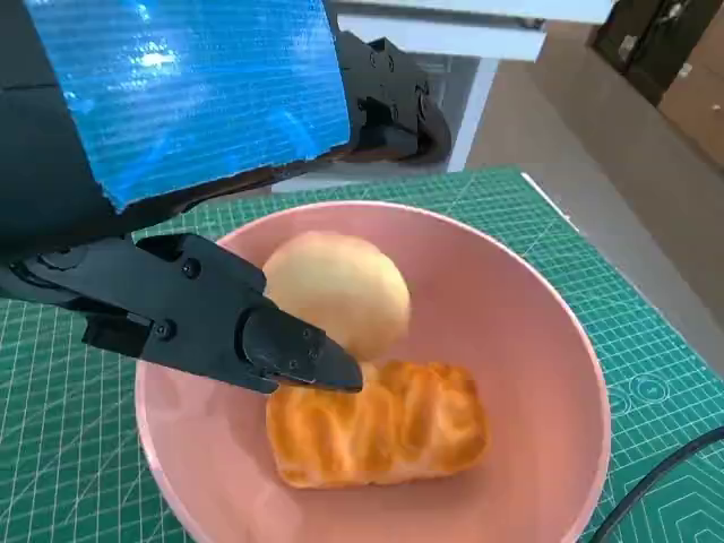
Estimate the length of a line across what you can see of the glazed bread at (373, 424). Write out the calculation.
Physical size ≈ 10.0 cm
Endpoints: (269, 440), (482, 409)
Size in pixels = √((482 - 269)² + (440 - 409)²) = 215 px
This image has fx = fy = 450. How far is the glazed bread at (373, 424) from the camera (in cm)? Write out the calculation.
Distance from the camera = focal length × physical size / size in pixels = 450 × 10.0 / 215 = 20.9 cm
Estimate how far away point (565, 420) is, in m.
0.196
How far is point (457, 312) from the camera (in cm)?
27.1
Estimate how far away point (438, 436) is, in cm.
19.9
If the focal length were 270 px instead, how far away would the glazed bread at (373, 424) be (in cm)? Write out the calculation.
Distance from the camera = focal length × physical size / size in pixels = 270 × 10.0 / 215 = 12.6 cm
